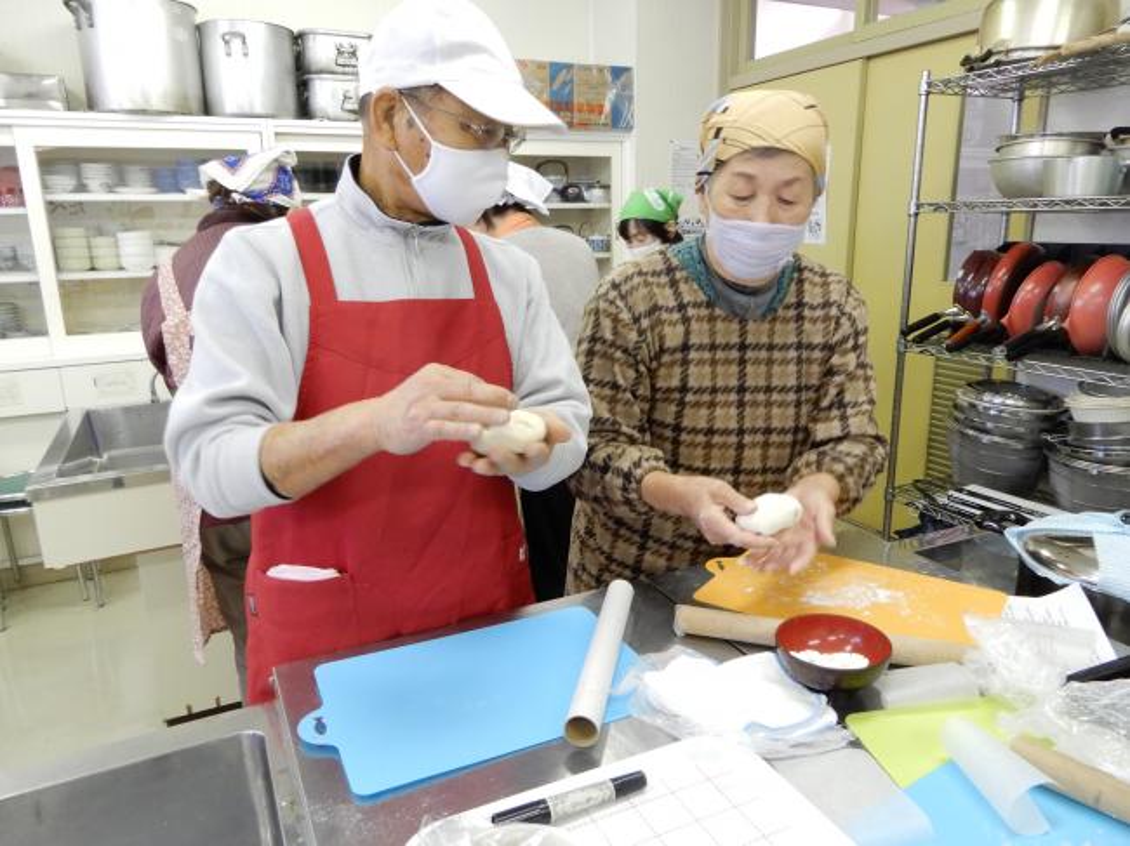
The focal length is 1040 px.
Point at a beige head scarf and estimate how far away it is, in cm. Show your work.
Location: (764, 127)
Opposite edges: (699, 129), (826, 127)
Apparent size = sqrt((826 - 699)^2 + (129 - 127)^2) = 127 px
Actual size ≈ 18.1 cm
Depth = focal length * actual size / apparent size = 1040 * 18.1 / 127 = 148.2 cm
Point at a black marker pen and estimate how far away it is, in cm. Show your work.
Location: (574, 801)
Opposite edges: (492, 822), (645, 780)
Apparent size = sqrt((645 - 492)^2 + (822 - 780)^2) = 159 px
Actual size ≈ 15.3 cm
Depth = focal length * actual size / apparent size = 1040 * 15.3 / 159 = 100.1 cm
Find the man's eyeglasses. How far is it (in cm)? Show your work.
Location: (478, 129)
Opposite edges: (400, 94), (518, 145)
Apparent size = sqrt((518 - 400)^2 + (145 - 94)^2) = 129 px
Actual size ≈ 16.4 cm
Depth = focal length * actual size / apparent size = 1040 * 16.4 / 129 = 132.2 cm
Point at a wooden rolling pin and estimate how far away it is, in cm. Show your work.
Location: (769, 629)
Opposite edges: (675, 619), (963, 654)
Apparent size = sqrt((963 - 675)^2 + (654 - 619)^2) = 290 px
Actual size ≈ 35.6 cm
Depth = focal length * actual size / apparent size = 1040 * 35.6 / 290 = 127.7 cm
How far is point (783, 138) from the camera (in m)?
1.466
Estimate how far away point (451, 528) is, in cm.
135.5
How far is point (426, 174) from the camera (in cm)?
128.6
